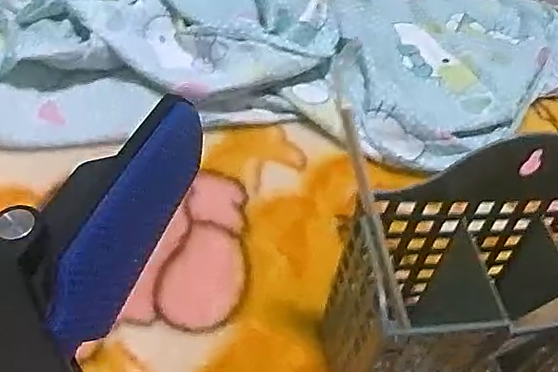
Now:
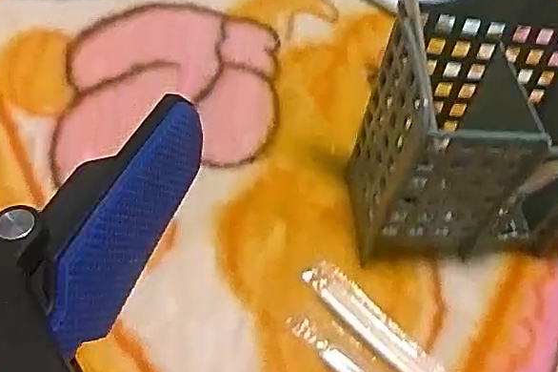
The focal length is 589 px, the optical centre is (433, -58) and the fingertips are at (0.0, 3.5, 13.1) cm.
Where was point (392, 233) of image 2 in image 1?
out of view
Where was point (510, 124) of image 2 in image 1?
[471, 312]
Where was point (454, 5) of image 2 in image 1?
[415, 191]
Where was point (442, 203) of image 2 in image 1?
[415, 364]
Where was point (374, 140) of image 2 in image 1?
[347, 300]
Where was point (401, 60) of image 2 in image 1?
[362, 252]
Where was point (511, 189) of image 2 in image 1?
[481, 354]
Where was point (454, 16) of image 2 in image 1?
[415, 202]
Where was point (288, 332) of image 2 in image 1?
out of view
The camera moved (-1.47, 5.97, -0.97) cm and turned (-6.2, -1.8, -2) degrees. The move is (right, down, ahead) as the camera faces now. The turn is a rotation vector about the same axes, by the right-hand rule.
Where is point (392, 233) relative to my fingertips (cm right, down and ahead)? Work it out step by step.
In image 1: out of view, so can't triangulate
Depth by eye ≈ 26.8 cm
Right of the camera ≈ -2.0 cm
Down from the camera ≈ 14.5 cm
From the fingertips = (right, down, depth) − fingertips = (-2.0, 14.5, 26.8) − (0.0, 3.5, 13.1) = (-2.0, 11.0, 13.7) cm
Between the fingers? no
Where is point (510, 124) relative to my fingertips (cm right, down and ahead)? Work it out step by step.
In image 1: (471, 312)
Lens distortion: too large to triangulate
Depth by eye ≈ 27.5 cm
Right of the camera ≈ 3.8 cm
Down from the camera ≈ 8.8 cm
From the fingertips = (right, down, depth) − fingertips = (3.8, 8.8, 27.5) − (0.0, 3.5, 13.1) = (3.8, 5.3, 14.4) cm
Between the fingers? no
